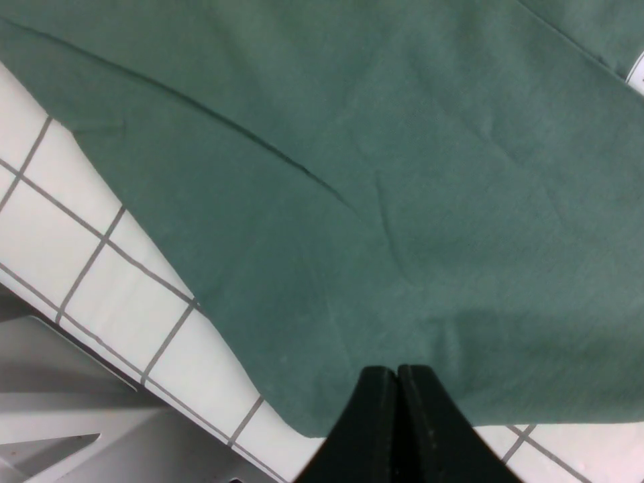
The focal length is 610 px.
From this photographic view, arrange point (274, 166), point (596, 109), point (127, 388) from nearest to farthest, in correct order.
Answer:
point (596, 109)
point (274, 166)
point (127, 388)

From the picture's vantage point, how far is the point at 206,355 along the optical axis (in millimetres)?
274

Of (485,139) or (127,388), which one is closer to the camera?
(485,139)

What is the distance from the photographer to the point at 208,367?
27.4 centimetres

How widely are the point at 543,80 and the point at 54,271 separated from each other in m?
0.227

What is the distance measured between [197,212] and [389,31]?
4.29 inches

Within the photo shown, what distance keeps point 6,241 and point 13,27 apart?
94mm

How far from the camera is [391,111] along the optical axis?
23.8 centimetres

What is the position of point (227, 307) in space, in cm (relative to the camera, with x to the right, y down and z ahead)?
(-4.1, 2.9, 26.8)

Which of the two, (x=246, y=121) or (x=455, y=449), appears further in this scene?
(x=246, y=121)

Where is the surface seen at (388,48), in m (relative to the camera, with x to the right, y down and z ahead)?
(0.026, -0.075, 0.237)

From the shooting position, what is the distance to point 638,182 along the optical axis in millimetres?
221

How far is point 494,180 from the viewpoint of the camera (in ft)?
0.759

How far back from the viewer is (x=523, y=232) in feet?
0.755

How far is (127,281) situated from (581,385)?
0.652 ft

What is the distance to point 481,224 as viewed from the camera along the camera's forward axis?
233 mm

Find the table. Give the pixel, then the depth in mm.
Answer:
(22, 175), 287 mm

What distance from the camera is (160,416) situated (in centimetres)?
50.9
